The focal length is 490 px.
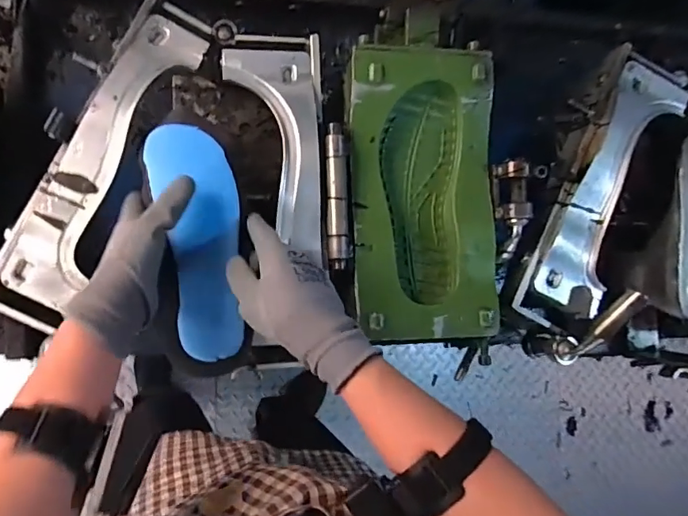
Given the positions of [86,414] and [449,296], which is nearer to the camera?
[86,414]

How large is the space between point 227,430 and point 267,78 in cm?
102.4

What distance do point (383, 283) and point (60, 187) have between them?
356mm

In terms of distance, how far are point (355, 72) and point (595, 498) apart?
164.2 centimetres

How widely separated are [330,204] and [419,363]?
1002 mm

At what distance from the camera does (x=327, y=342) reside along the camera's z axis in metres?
0.395

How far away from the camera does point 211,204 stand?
48.4cm

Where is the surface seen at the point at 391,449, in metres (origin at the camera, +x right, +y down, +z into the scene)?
(0.034, 0.145, 0.377)

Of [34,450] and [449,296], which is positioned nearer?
[34,450]

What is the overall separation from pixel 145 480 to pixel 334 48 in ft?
2.078

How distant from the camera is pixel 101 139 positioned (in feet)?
1.565

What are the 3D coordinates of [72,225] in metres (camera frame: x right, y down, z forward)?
(-0.276, -0.033, 0.472)

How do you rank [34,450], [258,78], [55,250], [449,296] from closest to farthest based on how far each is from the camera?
1. [34,450]
2. [55,250]
3. [258,78]
4. [449,296]

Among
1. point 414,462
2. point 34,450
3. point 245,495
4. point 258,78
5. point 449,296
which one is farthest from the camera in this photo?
point 449,296

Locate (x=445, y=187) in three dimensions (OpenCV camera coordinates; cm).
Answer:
(12.1, -8.7, 62.3)

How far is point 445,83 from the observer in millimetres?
590

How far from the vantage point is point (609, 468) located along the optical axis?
5.438 feet

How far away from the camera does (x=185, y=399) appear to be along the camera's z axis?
99.2cm

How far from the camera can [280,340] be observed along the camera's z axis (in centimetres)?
40.2

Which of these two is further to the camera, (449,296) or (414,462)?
(449,296)

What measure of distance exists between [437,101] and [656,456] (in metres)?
1.659

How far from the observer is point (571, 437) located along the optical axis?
1.618 m

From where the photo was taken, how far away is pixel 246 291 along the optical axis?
434mm
